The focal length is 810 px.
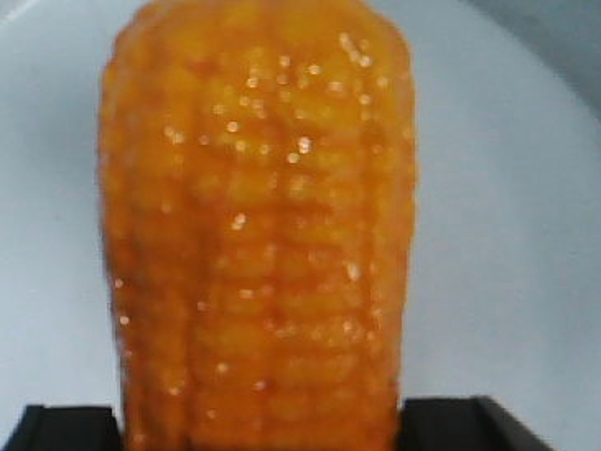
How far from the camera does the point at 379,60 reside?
9.6 centimetres

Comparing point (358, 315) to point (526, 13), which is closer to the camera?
point (358, 315)

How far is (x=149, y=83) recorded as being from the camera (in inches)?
3.57

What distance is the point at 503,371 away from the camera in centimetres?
16.3

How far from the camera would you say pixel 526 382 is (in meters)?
0.16

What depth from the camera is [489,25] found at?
15.4cm

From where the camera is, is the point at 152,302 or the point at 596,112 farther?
the point at 596,112

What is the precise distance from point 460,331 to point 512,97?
0.151 feet

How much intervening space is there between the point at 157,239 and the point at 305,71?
0.083 feet

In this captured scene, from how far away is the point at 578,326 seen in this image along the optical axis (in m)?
0.16

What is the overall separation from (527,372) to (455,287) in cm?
2.2

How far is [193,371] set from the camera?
0.308 feet

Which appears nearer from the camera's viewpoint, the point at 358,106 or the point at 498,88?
the point at 358,106

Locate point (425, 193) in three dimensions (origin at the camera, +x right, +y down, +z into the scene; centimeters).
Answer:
(2.4, -0.6, 16.0)

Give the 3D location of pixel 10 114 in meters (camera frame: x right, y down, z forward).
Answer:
(-0.061, -0.023, 0.167)

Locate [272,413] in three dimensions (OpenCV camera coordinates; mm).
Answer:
(-3, 22, 94)

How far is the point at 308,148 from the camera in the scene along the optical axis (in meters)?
0.09

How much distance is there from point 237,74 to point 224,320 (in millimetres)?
28

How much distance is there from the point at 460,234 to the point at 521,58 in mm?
34

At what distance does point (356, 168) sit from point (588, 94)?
0.07 metres

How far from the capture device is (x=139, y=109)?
9.1 cm
